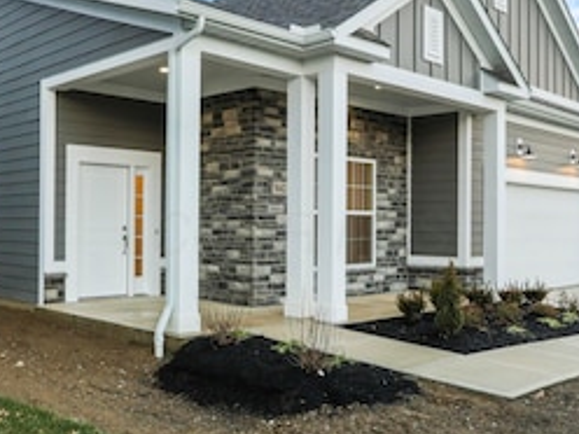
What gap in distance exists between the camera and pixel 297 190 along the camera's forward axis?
315 inches

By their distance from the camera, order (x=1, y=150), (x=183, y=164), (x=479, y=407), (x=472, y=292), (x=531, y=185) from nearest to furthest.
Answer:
(x=479, y=407)
(x=183, y=164)
(x=472, y=292)
(x=1, y=150)
(x=531, y=185)

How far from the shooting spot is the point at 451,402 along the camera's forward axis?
216 inches

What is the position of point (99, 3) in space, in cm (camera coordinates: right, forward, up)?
(-230, 845, 258)

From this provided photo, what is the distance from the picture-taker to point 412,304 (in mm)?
8063

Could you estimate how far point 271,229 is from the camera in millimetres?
9598

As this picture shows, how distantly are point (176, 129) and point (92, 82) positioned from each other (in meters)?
2.96

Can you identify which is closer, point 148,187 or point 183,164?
point 183,164

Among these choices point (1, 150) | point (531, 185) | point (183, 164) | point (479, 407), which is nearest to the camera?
point (479, 407)

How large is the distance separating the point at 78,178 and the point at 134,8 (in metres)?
3.10

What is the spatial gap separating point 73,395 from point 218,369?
1.20 metres

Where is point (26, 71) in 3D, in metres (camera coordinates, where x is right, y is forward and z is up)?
(-3.80, 10.10, 2.11)

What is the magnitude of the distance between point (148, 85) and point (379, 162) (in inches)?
151

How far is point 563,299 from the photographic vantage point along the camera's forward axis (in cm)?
1049

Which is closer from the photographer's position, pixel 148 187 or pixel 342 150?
pixel 342 150

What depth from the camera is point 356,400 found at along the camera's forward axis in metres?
5.44

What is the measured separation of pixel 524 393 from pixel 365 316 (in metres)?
3.31

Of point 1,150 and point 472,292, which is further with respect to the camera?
point 1,150

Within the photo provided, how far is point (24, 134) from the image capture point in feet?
33.3

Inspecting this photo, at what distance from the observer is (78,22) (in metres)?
9.09

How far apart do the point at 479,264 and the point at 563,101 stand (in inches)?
184

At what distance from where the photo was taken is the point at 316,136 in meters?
8.41

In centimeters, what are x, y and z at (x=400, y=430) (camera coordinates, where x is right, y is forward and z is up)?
(78, 480, -151)
